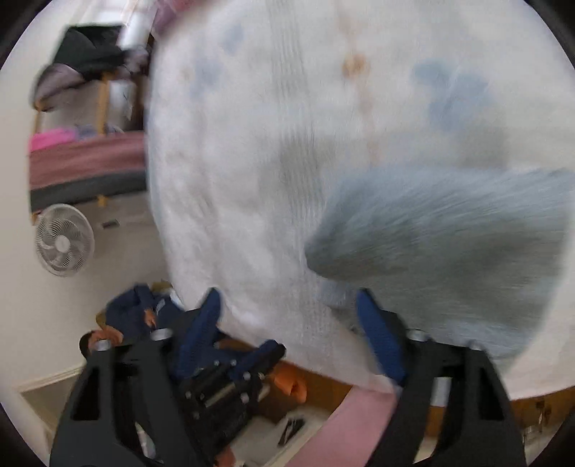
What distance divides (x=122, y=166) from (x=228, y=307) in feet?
3.60

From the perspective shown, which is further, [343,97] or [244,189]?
[244,189]

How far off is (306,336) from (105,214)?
4.083 ft

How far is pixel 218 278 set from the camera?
1.399 ft

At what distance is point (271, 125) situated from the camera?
0.27 metres

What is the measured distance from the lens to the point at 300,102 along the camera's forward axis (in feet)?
0.78

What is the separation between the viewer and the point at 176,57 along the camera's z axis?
0.36m

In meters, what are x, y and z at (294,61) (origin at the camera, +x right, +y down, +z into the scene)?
(0.009, -0.219, 0.223)

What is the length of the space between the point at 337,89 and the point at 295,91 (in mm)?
58

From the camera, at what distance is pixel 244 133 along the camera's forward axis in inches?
11.78

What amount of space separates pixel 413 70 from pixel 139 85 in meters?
1.60

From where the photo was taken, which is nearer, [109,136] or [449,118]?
[449,118]

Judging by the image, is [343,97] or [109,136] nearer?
[343,97]

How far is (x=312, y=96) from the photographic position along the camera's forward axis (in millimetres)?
225

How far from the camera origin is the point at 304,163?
25.6 cm

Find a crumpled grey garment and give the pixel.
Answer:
(449, 248)

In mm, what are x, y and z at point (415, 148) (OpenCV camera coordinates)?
(120, -79, 174)

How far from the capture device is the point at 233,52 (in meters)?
0.27
